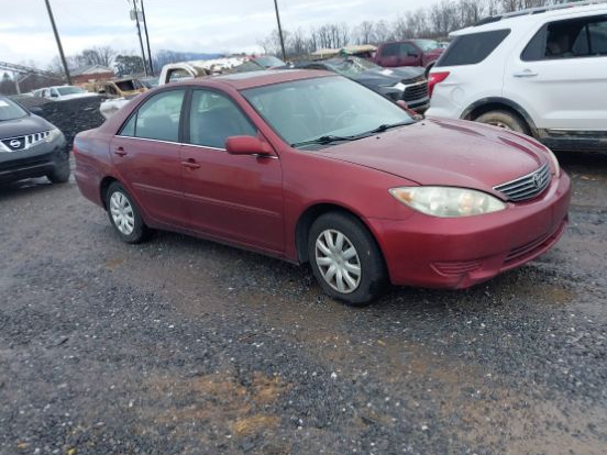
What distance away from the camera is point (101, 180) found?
19.2 feet

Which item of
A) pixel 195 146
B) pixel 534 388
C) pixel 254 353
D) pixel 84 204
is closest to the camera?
pixel 534 388

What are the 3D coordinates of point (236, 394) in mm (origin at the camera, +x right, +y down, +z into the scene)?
(-356, 892, 3116)

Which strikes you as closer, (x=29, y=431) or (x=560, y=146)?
(x=29, y=431)

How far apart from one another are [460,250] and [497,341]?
56 cm

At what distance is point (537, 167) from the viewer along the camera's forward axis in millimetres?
3795

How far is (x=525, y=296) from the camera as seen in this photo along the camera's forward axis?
12.4ft

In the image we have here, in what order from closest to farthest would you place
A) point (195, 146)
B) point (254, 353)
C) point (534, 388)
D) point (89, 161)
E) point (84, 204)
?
point (534, 388)
point (254, 353)
point (195, 146)
point (89, 161)
point (84, 204)

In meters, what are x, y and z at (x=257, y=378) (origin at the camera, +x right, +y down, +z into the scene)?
(-0.25, 0.84, 3.23)

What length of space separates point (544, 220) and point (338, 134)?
1.57 metres

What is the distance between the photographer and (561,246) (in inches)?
180

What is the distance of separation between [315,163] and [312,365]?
132cm

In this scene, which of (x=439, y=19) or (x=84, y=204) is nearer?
(x=84, y=204)

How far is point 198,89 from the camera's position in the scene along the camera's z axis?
15.8ft

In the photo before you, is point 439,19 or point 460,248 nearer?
point 460,248

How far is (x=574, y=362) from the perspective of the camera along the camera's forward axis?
2990 millimetres

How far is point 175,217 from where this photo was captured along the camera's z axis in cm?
507

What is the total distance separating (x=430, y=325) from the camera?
355cm

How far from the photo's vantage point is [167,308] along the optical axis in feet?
14.1

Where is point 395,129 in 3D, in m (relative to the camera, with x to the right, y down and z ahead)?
(0.71, -0.76, 4.48)

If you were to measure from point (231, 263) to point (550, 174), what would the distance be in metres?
2.65

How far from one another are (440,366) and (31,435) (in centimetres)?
214

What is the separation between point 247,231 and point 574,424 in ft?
8.50
